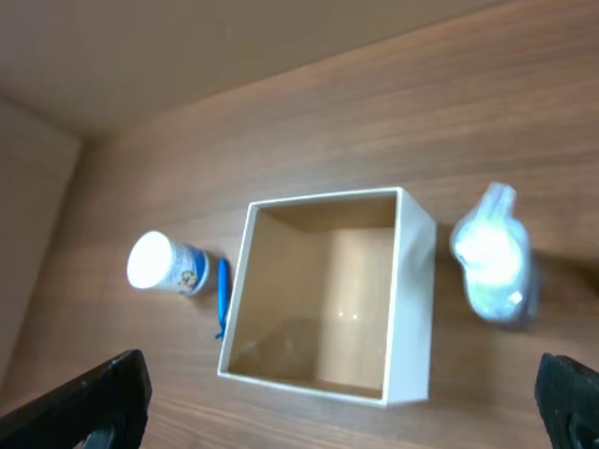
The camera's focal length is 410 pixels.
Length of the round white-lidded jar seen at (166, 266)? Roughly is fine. ~11 centimeters.
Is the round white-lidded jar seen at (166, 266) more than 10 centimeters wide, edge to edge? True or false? False.
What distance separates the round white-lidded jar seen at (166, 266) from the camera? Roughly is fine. ~55 centimeters.
